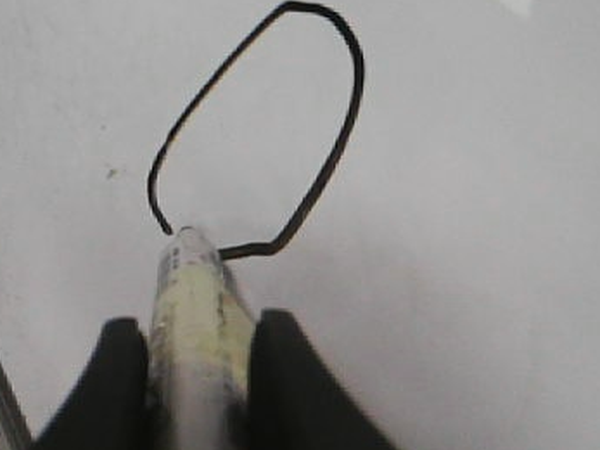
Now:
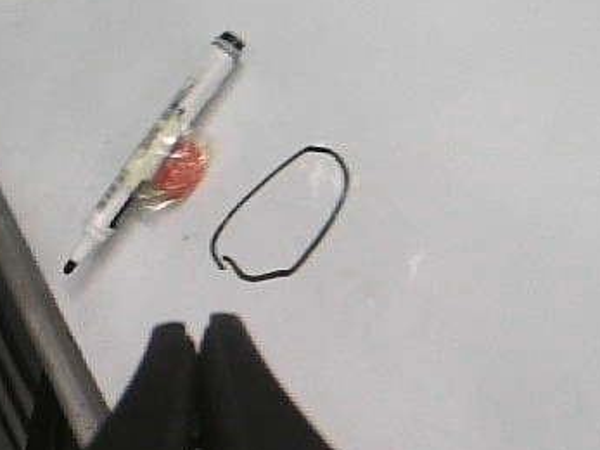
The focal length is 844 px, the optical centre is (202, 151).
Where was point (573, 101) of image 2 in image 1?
out of view
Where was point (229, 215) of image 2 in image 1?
[170, 134]
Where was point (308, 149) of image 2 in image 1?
[286, 8]
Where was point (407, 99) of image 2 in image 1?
out of view
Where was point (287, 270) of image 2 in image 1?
[271, 241]
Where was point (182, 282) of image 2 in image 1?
[112, 251]
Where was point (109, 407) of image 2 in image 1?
[35, 440]
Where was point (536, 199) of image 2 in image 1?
out of view
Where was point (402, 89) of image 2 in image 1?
out of view
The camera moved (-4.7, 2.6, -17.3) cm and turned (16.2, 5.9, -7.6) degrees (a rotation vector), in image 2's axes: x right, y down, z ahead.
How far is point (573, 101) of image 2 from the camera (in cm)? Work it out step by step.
Match in image 1: out of view, so can't triangulate
Depth ≈ 31.1 cm
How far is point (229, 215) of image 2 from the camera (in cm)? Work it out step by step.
Match in image 1: (170, 134)
Lens distortion: small
With the camera's turn undone = (170, 134) rotated by (-16.2, -5.9, 7.6) degrees = (66, 368)
Shift in x = 66 - 229 = -163 px
Pixels from centre = 66 - 202 = -136 px
Depth = (focal length * move right - pixels from centre * move ahead) / shift = (844 * (-4.7) - (-136) * (-17.3)) / (-163) = (-3966.8 - 2352.8) / (-163) = -6319.6 / (-163) = 38.8 cm
